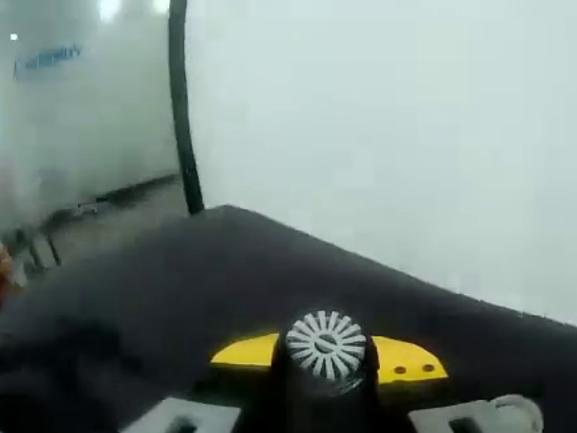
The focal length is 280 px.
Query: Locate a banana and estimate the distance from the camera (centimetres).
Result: no banana visible
Query: Point to a desk, then give the depth in centimetres.
Result: 174,276, 43.0 centimeters
